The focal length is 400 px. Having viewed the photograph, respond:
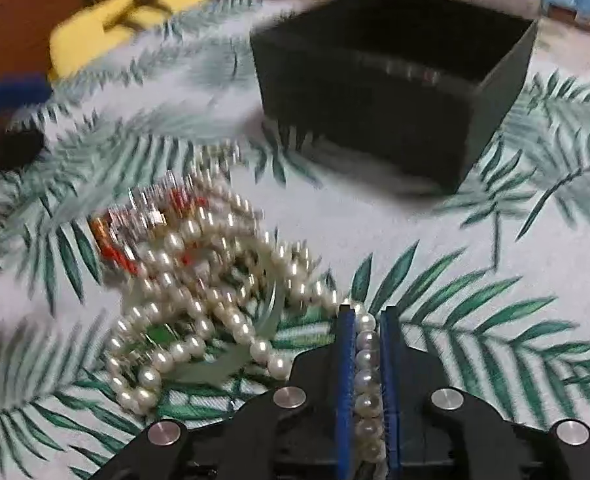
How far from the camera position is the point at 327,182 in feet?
0.652

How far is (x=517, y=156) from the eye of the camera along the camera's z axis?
193 mm

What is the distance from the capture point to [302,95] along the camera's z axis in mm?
206

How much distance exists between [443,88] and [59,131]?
28.9 cm

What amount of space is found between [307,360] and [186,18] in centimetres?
43.6

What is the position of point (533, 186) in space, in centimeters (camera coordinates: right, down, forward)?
(12.0, -2.7, 17.8)

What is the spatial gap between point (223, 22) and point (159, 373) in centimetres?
36.0

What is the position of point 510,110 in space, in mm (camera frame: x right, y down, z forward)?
(135, -83, 220)

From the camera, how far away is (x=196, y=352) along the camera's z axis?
0.474 feet

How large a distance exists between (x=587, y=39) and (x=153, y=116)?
1.275 m

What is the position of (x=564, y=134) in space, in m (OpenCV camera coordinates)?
(0.163, -0.064, 0.200)

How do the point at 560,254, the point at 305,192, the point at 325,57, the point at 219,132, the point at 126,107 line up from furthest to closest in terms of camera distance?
the point at 126,107, the point at 219,132, the point at 305,192, the point at 325,57, the point at 560,254

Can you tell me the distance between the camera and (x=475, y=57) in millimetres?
233

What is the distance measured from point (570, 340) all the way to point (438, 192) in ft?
0.306

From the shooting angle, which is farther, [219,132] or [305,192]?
[219,132]

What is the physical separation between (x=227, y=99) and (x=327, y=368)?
8.73 inches

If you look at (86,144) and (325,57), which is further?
(86,144)

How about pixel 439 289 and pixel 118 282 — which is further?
pixel 118 282

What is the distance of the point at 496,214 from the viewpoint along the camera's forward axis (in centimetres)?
17.0

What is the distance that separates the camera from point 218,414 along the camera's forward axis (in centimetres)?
13.3

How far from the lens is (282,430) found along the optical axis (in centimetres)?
7.4

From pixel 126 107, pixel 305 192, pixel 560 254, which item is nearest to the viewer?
pixel 560 254

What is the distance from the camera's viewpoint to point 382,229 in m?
0.175
